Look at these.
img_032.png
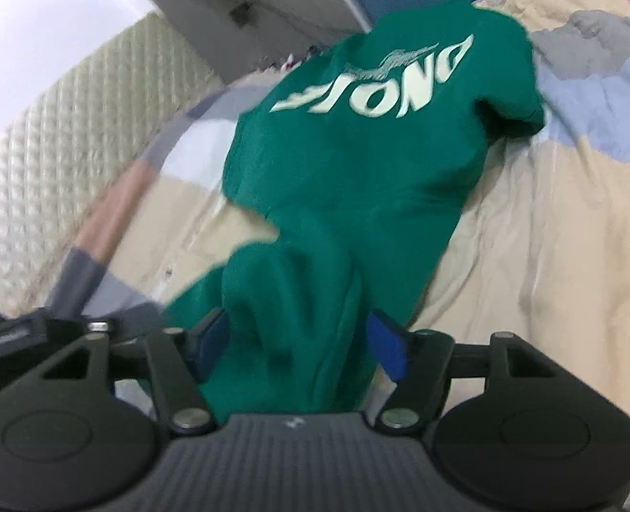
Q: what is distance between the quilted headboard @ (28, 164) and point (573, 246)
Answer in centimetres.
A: 113.5
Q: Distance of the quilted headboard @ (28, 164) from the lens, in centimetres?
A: 72.2
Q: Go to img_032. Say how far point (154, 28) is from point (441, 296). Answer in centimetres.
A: 138.1
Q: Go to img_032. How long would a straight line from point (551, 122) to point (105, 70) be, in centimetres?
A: 122.4
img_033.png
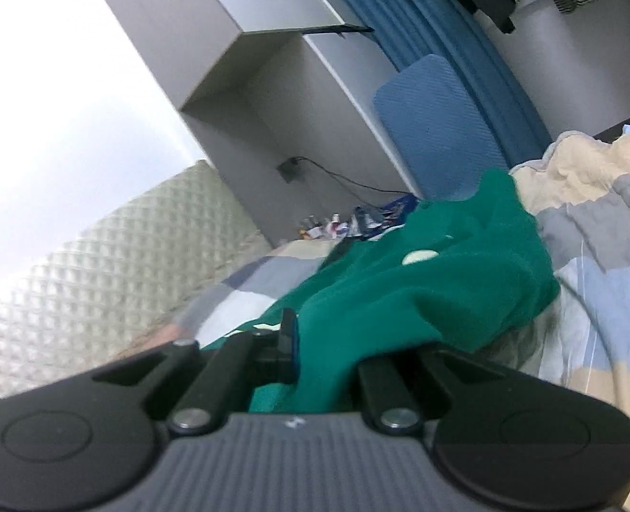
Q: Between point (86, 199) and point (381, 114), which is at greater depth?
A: point (381, 114)
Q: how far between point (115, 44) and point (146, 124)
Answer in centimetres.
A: 47.5
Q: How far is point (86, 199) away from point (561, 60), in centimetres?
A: 251.4
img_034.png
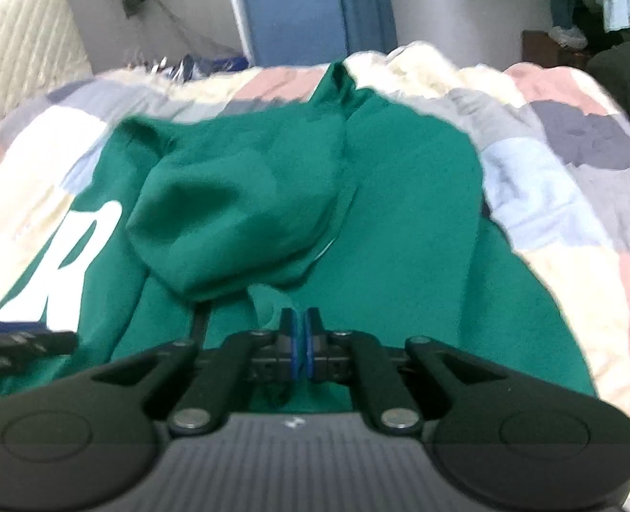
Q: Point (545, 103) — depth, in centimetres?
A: 45.1
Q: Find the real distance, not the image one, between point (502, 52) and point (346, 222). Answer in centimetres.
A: 226.8
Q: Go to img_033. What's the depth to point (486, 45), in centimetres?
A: 164.1
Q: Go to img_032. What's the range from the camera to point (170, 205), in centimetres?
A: 65.8
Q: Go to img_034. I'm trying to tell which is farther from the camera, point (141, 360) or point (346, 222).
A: point (346, 222)
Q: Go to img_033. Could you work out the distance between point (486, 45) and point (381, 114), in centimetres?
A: 97.1
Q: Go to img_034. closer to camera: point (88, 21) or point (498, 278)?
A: point (498, 278)
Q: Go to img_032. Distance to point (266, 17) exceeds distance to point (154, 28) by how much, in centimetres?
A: 40.7
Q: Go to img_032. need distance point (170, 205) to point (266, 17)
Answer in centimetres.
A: 133.6
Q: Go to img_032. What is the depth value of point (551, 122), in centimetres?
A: 29.2
